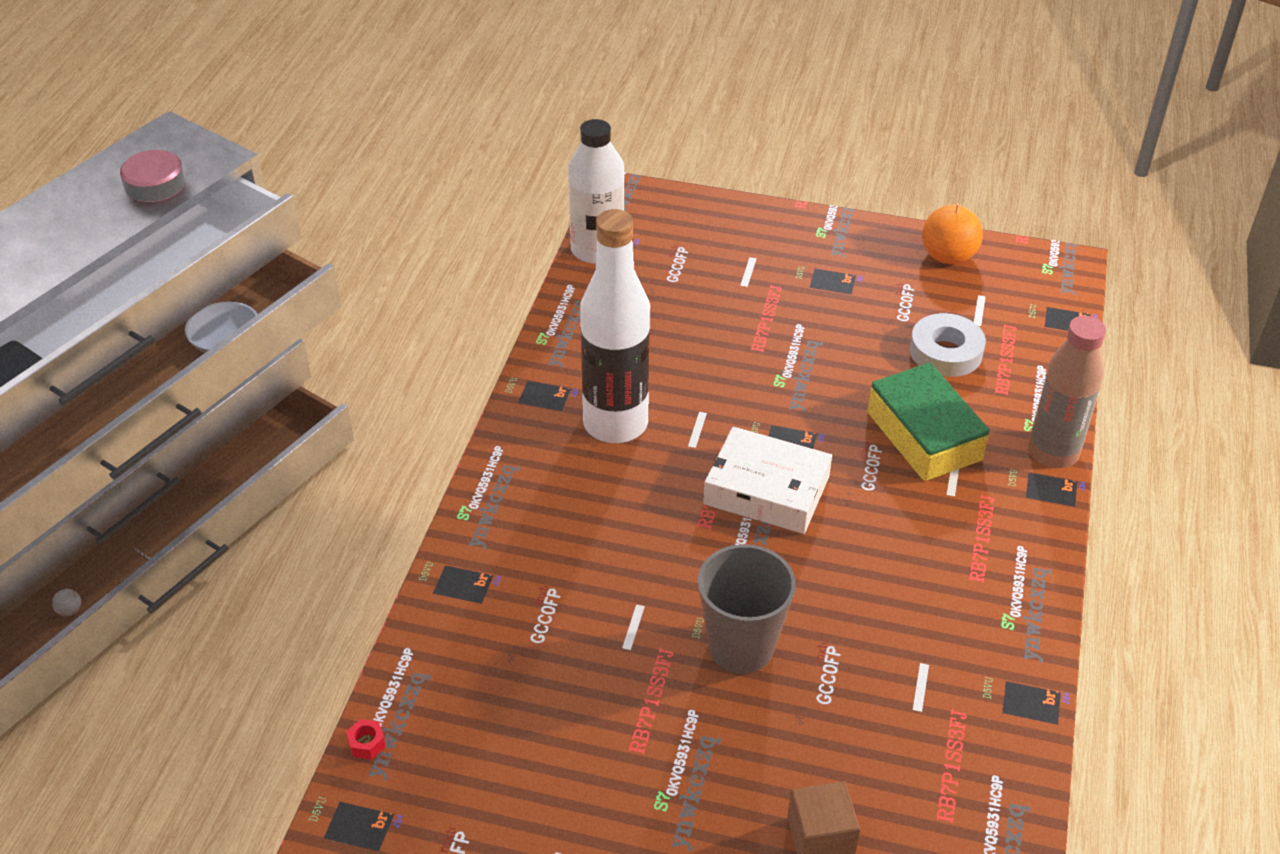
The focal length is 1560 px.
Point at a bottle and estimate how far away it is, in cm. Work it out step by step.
Position in the image: (615, 337)
Opposite edges: (581, 326), (649, 326)
Size in pixels = 649 - 581 = 68 px
Real size ~ 5.8 cm
Depth = focal length * real size / size in pixels = 1560 * 5.8 / 68 = 133.1 cm
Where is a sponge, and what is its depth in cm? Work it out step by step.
Position in the image: (928, 421)
Opposite edges: (891, 375), (965, 465)
Size in pixels = sqrt((965 - 891)**2 + (465 - 375)**2) = 117 px
Real size ~ 10.7 cm
Depth = focal length * real size / size in pixels = 1560 * 10.7 / 117 = 142.7 cm
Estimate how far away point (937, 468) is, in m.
1.385
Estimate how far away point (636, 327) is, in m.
1.333
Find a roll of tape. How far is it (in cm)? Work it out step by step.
Position in the image: (952, 333)
Opposite edges: (912, 337), (982, 352)
Size in pixels = sqrt((982 - 912)**2 + (352 - 337)**2) = 72 px
Real size ~ 6.8 cm
Depth = focal length * real size / size in pixels = 1560 * 6.8 / 72 = 147.3 cm
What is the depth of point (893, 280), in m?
1.589
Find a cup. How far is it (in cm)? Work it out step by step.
Position in the image: (744, 594)
Opposite edges: (719, 665), (758, 546)
Size in pixels = sqrt((758 - 719)**2 + (665 - 546)**2) = 125 px
Real size ~ 10.0 cm
Depth = focal length * real size / size in pixels = 1560 * 10.0 / 125 = 124.8 cm
